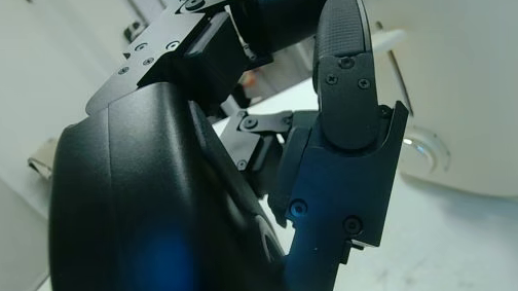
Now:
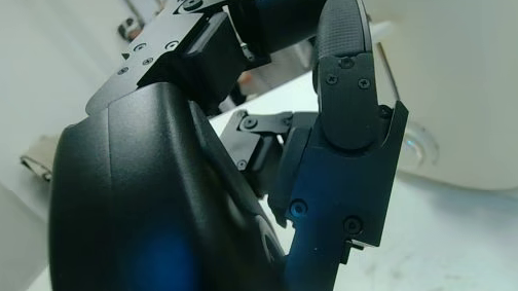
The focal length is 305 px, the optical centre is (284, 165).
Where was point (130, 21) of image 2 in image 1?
[136, 25]
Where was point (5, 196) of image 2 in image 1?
[12, 199]
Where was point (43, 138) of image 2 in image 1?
[50, 141]
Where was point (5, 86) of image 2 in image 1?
[13, 90]
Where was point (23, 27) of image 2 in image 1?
[30, 31]
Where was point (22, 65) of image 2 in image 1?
[29, 68]
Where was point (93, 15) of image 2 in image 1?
[99, 19]
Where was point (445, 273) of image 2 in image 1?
[458, 279]
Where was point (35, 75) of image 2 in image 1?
[42, 79]
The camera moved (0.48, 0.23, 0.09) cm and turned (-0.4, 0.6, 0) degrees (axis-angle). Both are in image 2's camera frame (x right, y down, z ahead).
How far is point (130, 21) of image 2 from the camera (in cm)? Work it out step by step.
In image 1: (136, 25)
Lens distortion: small
With the camera's turn undone = (136, 25) rotated by (0.4, -0.6, 0) degrees = (132, 22)
Shift in x = 132 − 130 = 2 px, too small to triangulate
Estimated depth ≈ 219.3 cm
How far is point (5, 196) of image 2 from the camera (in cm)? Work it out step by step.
In image 1: (12, 199)
Lens distortion: small
With the camera's turn undone = (12, 199) rotated by (0.4, -0.6, 0) degrees = (6, 197)
Shift in x = 6 − 5 = 1 px, too small to triangulate
Estimated depth ≈ 123.3 cm
